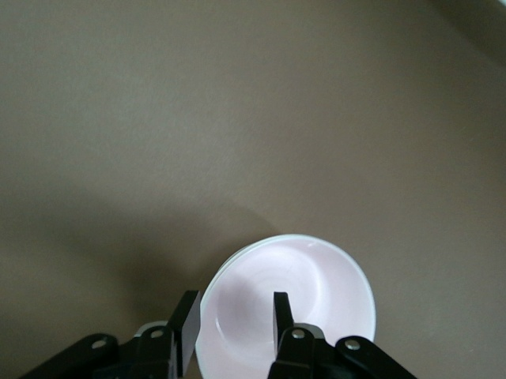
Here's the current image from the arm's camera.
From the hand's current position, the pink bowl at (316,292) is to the right.
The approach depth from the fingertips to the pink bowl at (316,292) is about 3.6cm.
